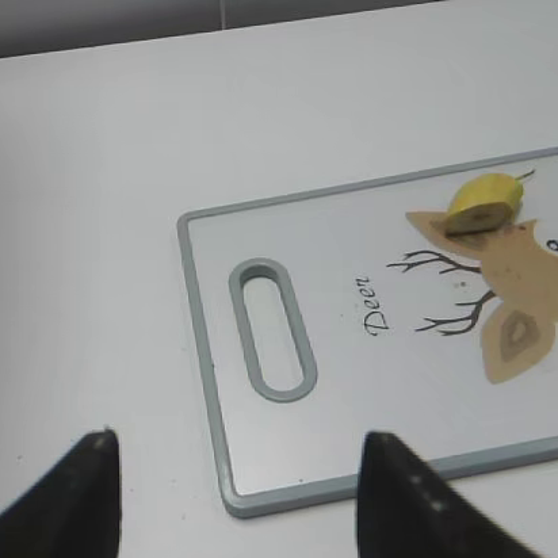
The forward offset of the board @ x=358, y=408 from the gripper's fingertips along the tool axis is 23.0 cm.
The lateral move that lines the hand up with the board @ x=358, y=408 is 7.0 cm to the right.
